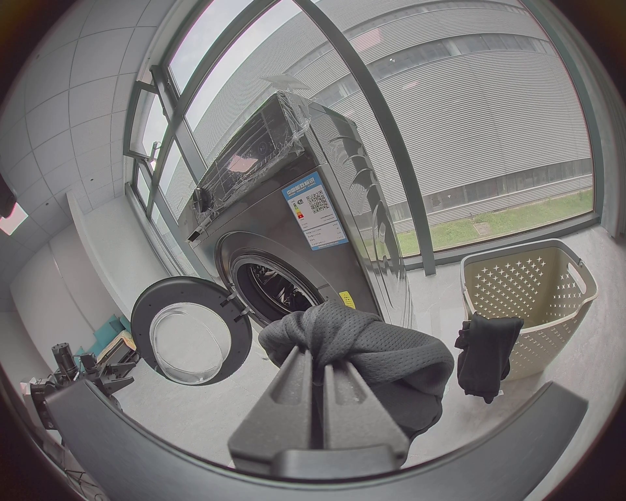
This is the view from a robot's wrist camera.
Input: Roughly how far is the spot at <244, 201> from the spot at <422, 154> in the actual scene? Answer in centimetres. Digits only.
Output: 84.5
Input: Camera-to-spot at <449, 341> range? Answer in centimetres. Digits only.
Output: 49.9
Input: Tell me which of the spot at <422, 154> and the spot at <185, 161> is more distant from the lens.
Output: spot at <185, 161>
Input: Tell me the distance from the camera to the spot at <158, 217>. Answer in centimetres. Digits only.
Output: 249.8
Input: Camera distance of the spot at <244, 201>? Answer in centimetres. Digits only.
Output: 29.4
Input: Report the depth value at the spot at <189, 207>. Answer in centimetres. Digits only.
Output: 41.2
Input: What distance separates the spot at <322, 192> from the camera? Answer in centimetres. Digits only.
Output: 22.3
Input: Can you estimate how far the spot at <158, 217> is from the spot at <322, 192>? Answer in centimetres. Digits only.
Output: 377.1
